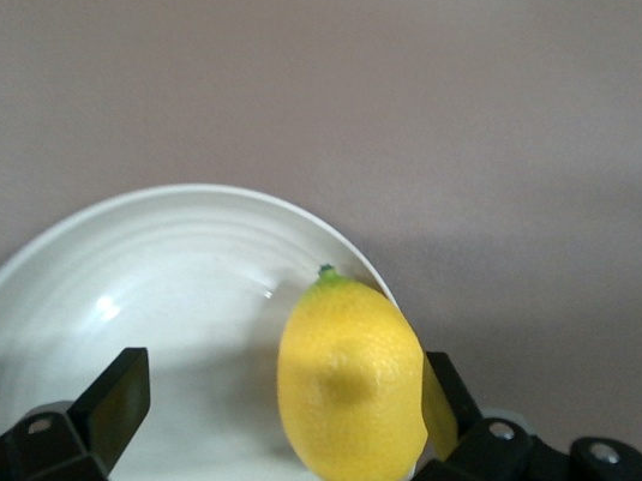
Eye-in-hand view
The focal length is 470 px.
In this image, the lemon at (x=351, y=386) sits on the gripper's right.
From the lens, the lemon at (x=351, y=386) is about seven inches away.
